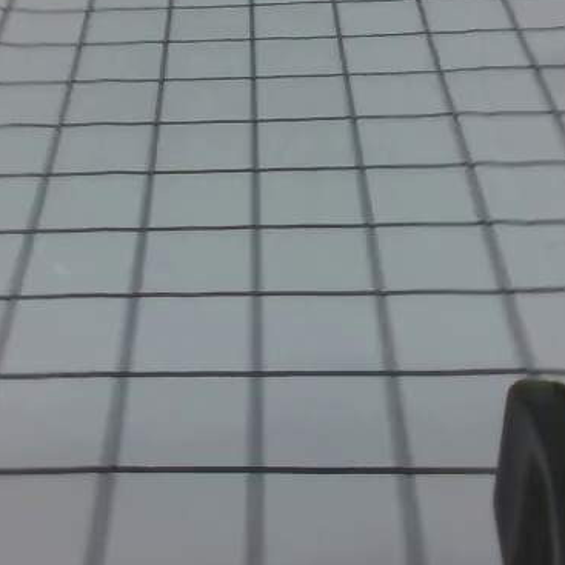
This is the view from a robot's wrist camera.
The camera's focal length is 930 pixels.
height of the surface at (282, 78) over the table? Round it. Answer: 0 cm
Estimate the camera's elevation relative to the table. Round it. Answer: 26 cm
